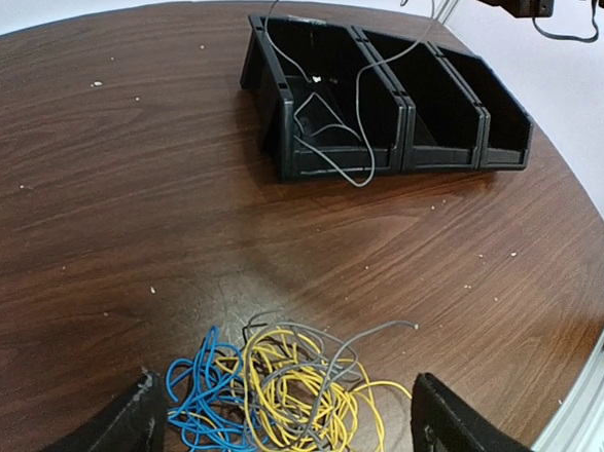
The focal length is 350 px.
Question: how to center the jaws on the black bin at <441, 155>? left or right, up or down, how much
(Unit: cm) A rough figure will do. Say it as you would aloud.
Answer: Sixteen centimetres right, one centimetre up.

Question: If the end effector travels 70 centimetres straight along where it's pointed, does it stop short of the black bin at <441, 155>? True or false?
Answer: False.

